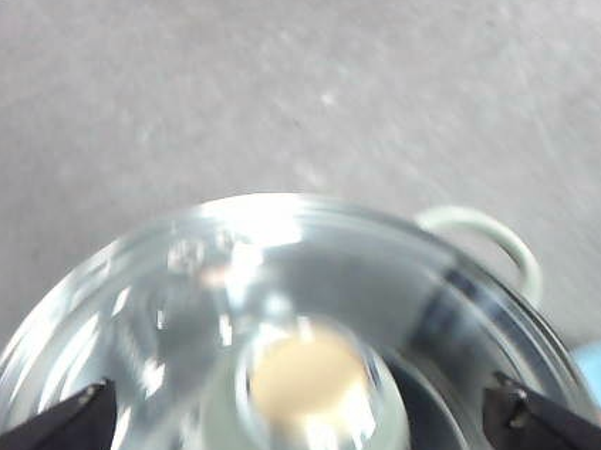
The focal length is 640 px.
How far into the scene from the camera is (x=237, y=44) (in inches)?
23.08

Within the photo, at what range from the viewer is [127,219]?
467mm

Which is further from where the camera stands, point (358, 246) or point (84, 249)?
point (84, 249)

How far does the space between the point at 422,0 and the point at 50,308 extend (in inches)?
19.44

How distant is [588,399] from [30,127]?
1.460 feet

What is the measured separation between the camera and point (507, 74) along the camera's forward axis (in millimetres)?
574

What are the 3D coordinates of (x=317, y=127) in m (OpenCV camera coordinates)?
(0.014, -0.079, 0.529)

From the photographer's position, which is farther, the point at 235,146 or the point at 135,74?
the point at 135,74

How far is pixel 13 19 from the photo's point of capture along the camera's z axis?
1.954 feet

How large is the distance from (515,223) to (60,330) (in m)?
0.34

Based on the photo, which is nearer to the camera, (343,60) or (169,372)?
(169,372)

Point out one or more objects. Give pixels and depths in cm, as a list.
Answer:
- knob (307, 415): 19.4 cm

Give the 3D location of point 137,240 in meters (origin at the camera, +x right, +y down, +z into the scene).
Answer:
(-0.073, 0.007, 0.289)

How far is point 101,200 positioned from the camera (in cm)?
47.6

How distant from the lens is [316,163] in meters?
0.51

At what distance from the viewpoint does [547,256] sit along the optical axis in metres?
0.46

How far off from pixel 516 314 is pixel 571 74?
1.212 feet

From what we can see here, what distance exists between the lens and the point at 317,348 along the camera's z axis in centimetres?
20.7
